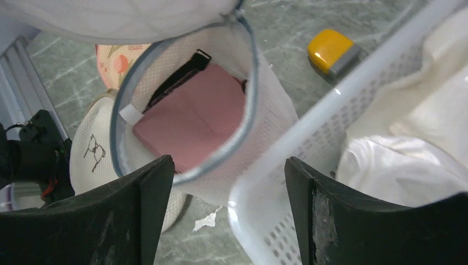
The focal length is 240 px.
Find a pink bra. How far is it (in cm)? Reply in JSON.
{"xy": [193, 113], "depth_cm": 24.2}
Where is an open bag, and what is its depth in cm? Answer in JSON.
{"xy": [265, 110], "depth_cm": 18.9}
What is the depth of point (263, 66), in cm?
18.4
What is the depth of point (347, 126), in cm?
23.2
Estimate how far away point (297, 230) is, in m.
0.117
